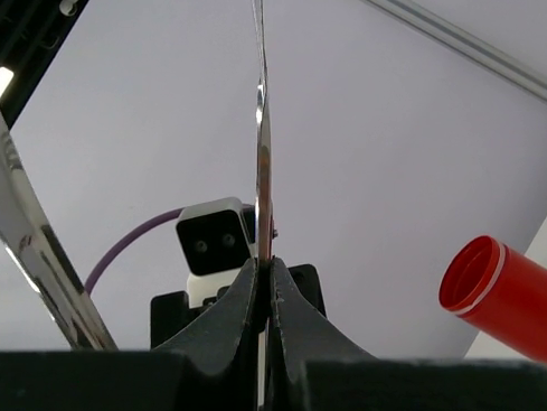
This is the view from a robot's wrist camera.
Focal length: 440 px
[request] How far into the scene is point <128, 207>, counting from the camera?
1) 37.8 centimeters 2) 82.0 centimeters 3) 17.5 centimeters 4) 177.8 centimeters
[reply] 2
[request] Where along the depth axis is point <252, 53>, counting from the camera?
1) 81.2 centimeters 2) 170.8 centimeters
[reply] 1
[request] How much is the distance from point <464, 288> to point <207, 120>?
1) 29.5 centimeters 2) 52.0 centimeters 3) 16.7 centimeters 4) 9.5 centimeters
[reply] 2
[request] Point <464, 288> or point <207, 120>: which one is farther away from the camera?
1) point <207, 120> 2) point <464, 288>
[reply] 1
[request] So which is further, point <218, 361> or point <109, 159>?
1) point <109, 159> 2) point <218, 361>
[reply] 1
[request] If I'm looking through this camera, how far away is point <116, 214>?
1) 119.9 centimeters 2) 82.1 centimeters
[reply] 2
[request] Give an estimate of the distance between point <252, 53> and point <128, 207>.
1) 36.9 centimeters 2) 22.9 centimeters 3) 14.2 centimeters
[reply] 1
